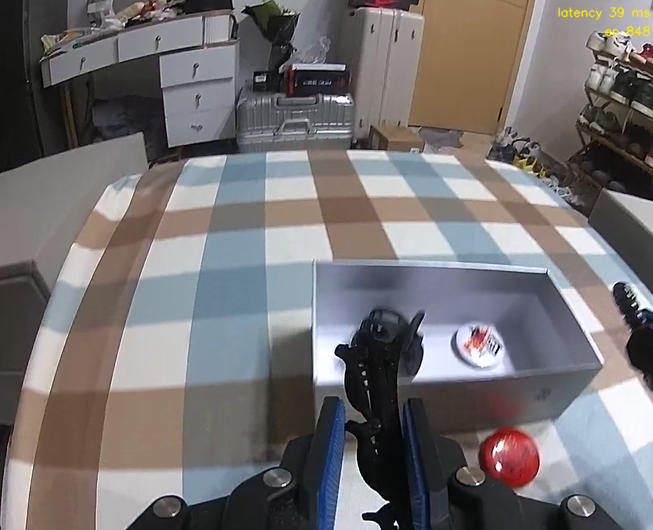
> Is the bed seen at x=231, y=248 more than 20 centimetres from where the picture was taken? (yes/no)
Yes
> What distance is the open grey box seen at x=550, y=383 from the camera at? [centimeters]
18
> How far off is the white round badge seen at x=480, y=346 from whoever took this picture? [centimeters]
26
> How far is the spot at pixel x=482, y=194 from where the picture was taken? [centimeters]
48
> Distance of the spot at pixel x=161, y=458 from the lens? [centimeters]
19
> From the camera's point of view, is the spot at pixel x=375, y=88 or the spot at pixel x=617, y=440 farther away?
spot at pixel x=375, y=88
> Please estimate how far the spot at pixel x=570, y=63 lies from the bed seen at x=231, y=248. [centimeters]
228
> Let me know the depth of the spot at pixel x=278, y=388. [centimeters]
23
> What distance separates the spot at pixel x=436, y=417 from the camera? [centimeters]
19
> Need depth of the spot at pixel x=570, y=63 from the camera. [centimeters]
156
